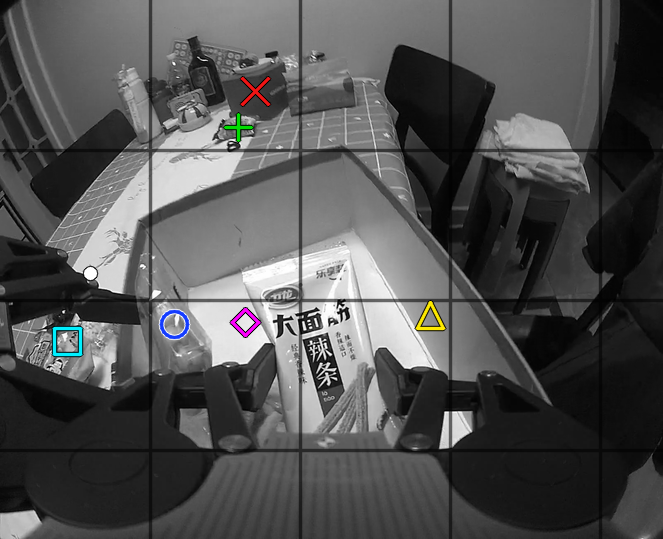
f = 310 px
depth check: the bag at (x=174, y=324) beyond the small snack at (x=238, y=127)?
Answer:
nope
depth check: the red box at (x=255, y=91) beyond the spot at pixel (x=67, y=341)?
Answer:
yep
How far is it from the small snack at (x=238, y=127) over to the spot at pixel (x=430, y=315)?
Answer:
about 57.6cm
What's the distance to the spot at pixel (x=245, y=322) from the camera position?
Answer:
about 30.6cm
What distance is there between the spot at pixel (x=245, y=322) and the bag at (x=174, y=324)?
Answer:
about 15.5cm
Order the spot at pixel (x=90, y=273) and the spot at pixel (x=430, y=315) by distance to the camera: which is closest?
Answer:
the spot at pixel (x=430, y=315)
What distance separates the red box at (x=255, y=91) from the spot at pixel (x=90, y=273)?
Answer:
about 51.0cm
